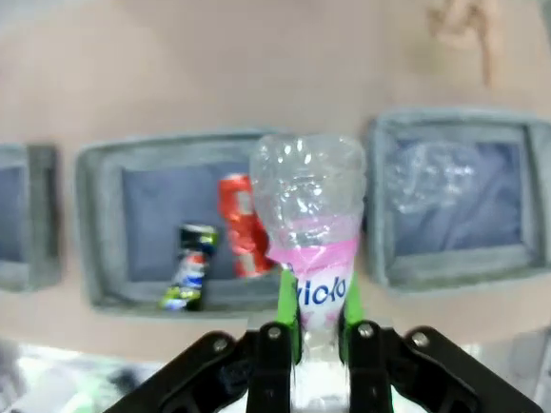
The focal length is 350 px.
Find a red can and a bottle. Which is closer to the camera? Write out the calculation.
Red can: at (247, 235), depth: about 40.6 cm
Bottle: at (306, 178), depth: about 12.0 cm
Depths: 12.0 < 40.6
Answer: bottle
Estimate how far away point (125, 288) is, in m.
0.452
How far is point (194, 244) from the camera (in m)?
0.410
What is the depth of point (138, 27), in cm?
44.7
